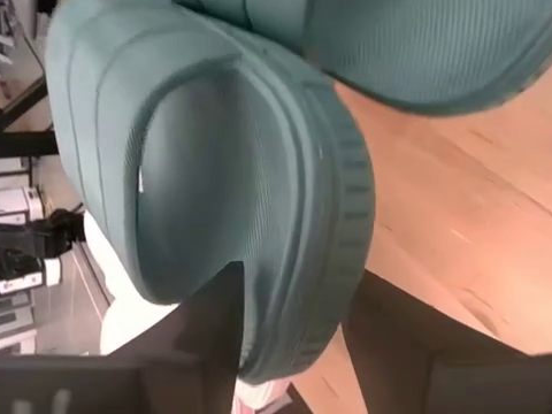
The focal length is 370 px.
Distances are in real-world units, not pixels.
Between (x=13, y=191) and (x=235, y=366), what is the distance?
6.793m

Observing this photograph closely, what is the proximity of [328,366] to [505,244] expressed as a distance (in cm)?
22.9

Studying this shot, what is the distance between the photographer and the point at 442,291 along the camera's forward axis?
0.975ft

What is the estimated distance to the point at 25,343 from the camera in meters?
5.332

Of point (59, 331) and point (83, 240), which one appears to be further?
point (59, 331)

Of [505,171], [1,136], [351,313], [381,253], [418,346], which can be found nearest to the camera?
[418,346]

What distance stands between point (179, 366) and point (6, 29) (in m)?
6.066

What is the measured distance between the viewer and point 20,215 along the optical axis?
5525 mm

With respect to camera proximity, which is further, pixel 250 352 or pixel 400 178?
pixel 400 178

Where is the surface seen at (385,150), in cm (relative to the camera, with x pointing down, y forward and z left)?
(-4.7, 31.4, -9.1)

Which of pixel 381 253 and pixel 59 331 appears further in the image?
pixel 59 331

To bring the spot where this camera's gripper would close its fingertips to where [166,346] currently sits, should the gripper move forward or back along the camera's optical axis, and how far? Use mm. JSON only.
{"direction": "back", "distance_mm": 51}

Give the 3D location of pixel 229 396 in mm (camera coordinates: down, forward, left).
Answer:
(40, 77, 10)

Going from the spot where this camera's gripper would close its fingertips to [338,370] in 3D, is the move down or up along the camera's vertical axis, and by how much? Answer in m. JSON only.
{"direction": "down", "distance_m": 0.153}

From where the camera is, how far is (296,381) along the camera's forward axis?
17.47 inches

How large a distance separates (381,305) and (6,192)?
6.817 meters

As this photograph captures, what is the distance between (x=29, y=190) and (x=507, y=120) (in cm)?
659.2

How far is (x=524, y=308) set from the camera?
0.840 ft

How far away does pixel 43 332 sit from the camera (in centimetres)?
544.0

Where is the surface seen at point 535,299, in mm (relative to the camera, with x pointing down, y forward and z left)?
(61, 251, -171)

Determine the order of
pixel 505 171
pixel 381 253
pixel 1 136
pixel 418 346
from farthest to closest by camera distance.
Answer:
pixel 1 136 > pixel 381 253 > pixel 505 171 > pixel 418 346

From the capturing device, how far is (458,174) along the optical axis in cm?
27.5

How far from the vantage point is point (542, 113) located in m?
0.234

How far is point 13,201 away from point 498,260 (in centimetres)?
672.2

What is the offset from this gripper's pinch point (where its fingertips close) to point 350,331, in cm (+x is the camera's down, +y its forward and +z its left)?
(1.2, -1.4, -1.3)

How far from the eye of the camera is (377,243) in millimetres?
334

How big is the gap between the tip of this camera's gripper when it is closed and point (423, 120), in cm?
22.4
